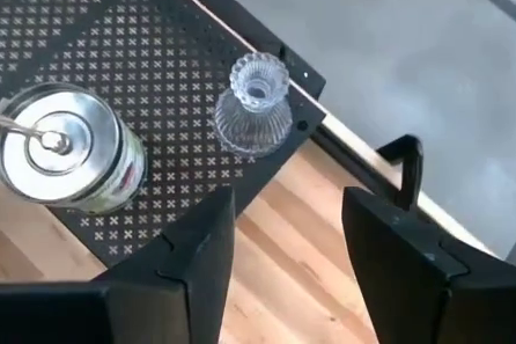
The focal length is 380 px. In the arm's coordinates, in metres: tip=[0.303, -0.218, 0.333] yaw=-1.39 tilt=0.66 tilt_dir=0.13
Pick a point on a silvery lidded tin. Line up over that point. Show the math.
Silvery lidded tin: at (61, 147)
Spot straight below the gripper: (257, 239)
Offset right in the image ≈ -0.122 m
Offset up in the image ≈ 0.043 m
Image right, in the arm's axes = (cos(yaw), sin(yaw)) = (cos(-1.39), sin(-1.39)) = (0.180, -0.984)
Image up, in the arm's axes = (-sin(yaw), cos(yaw)) = (0.984, 0.180)
Move = offset right × image right + offset up × image up = -0.122 × (0.180, -0.984) + 0.043 × (0.984, 0.180) = (0.020, 0.128) m
New position = tip + move = (0.303, -0.218) + (0.020, 0.128) = (0.323, -0.090) m
Distance to move = √(0.020² + 0.128²) = 0.130 m
Lined up to begin with (within 0.02 m)? 0.130 ≥ 0.02, so no
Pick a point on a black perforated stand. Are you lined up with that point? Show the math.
Black perforated stand: at (102, 43)
Spot straight below the gripper: (257, 239)
Offset right in the image ≈ -0.143 m
Offset up in the image ≈ 0.161 m
Image right, in the arm's axes = (cos(yaw), sin(yaw)) = (cos(-1.39), sin(-1.39)) = (0.180, -0.984)
Image up, in the arm's axes = (-sin(yaw), cos(yaw)) = (0.984, 0.180)
Move = offset right × image right + offset up × image up = -0.143 × (0.180, -0.984) + 0.161 × (0.984, 0.180) = (0.133, 0.170) m
New position = tip + move = (0.303, -0.218) + (0.133, 0.170) = (0.436, -0.048) m
Distance to move = √(0.133² + 0.170²) = 0.216 m
Lined up (within 0.02 m)? 0.216 ≥ 0.02, so no
